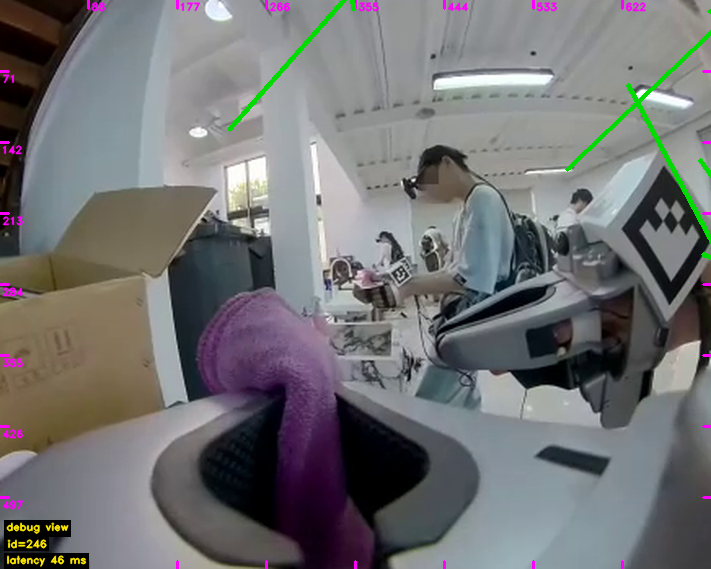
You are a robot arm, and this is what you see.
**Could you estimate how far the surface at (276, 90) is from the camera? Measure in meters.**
Its depth is about 1.2 m.

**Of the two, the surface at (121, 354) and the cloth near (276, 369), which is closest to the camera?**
Closer: the cloth near (276, 369)

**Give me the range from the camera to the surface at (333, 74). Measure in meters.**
Maybe 1.9 m.

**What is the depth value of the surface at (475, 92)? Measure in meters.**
2.4 m.

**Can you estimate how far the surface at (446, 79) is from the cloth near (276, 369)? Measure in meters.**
They're about 2.5 m apart.

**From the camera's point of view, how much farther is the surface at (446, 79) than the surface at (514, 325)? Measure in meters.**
1.6 m.

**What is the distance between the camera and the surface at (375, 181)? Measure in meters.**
About 4.1 m.

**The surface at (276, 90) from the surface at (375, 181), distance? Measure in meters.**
I'd say 3.0 m.

